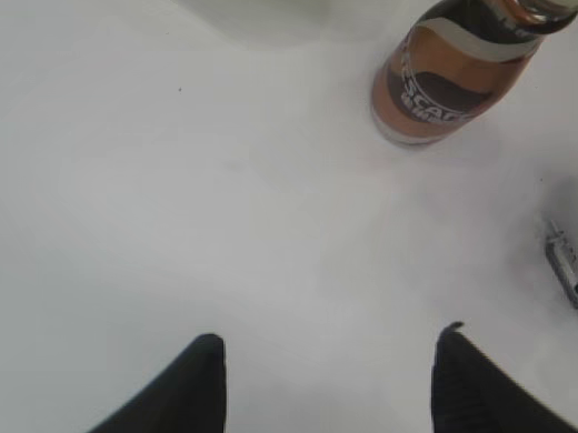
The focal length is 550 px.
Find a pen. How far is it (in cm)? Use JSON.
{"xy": [558, 251], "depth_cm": 34.6}
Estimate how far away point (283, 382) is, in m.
0.31
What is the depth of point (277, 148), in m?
0.33
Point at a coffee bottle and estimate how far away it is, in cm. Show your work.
Location: (469, 47)
Edge pixels: (437, 5), (517, 78)
Size in pixels = √((517 − 437)² + (78 − 5)²) = 108 px
Real size ≈ 5.0 cm
Depth = focal length × real size / size in pixels = 550 × 5.0 / 108 = 25.5 cm
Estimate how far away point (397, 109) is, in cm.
30.2
